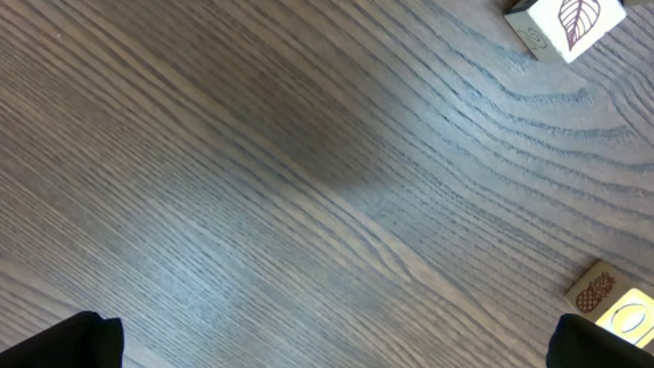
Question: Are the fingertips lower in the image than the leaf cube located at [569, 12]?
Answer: yes

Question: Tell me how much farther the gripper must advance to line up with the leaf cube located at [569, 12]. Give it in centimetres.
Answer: 12.0

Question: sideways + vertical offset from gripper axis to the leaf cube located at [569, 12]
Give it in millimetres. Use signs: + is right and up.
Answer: (105, 59)

